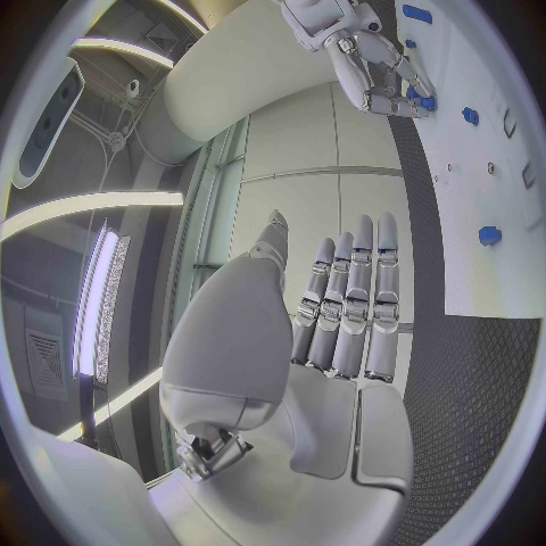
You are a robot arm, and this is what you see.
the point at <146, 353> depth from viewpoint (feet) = 5.0
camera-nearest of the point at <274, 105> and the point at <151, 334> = point at <274, 105>
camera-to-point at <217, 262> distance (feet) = 6.1
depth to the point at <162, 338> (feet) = 5.2
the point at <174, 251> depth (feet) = 5.6
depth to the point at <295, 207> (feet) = 3.6
